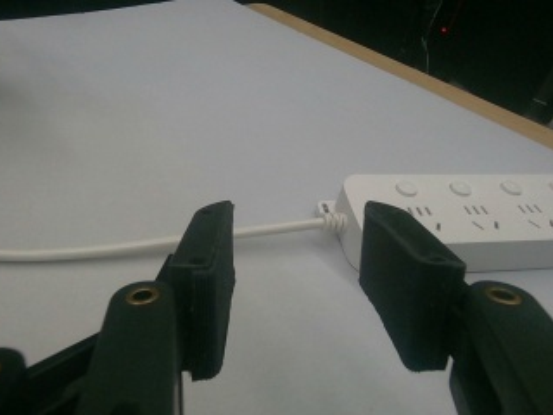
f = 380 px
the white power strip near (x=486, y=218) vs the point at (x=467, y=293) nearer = the point at (x=467, y=293)
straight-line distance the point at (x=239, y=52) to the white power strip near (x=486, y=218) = 36.2 cm
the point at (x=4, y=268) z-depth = 20.8 cm
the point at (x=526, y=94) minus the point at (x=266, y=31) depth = 93.9 cm
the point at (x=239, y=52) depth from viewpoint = 48.4 cm
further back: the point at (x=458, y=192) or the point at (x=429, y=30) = the point at (x=429, y=30)
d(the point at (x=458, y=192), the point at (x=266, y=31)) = 40.7 cm
